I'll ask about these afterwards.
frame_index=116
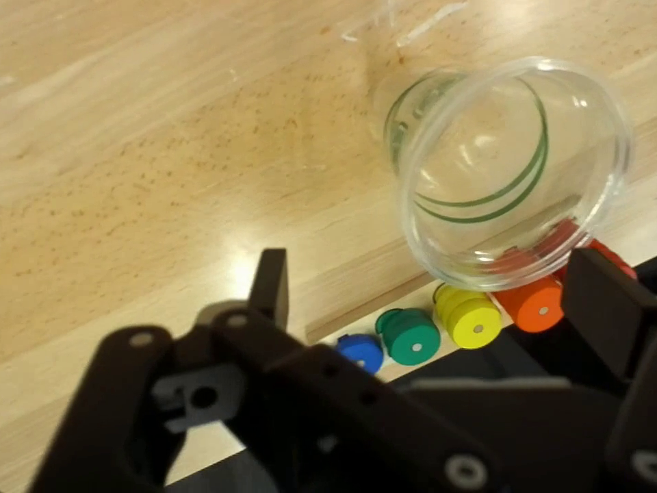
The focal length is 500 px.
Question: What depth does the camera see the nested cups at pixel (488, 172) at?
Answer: approx. 31.0 centimeters

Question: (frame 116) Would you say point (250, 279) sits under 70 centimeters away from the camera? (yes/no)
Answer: yes

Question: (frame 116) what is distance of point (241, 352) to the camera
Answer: approx. 10.2 centimeters

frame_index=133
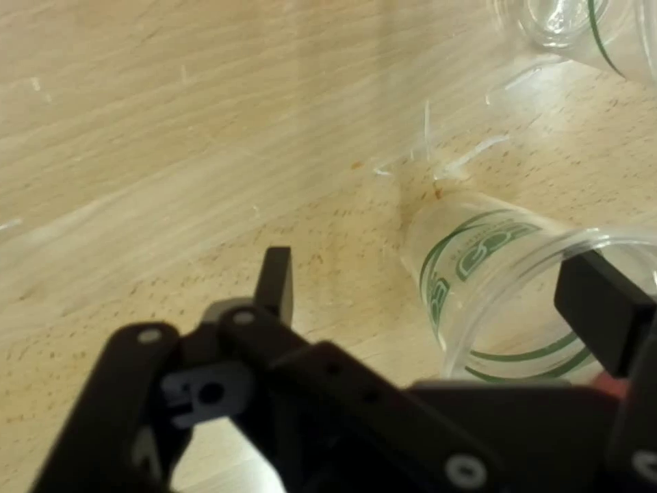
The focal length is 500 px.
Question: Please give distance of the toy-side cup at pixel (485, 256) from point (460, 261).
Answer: approx. 1.3 centimeters

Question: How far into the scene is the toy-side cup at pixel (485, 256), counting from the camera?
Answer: approx. 18.7 centimeters

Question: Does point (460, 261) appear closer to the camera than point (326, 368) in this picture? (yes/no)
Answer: no

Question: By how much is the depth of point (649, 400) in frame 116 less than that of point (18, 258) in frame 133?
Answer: 16.2 centimeters

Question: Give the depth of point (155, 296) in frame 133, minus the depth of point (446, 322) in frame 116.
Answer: -7.0 centimeters

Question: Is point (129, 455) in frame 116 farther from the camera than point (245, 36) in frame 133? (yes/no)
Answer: no

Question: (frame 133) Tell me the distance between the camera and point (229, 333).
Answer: approx. 10.9 centimeters

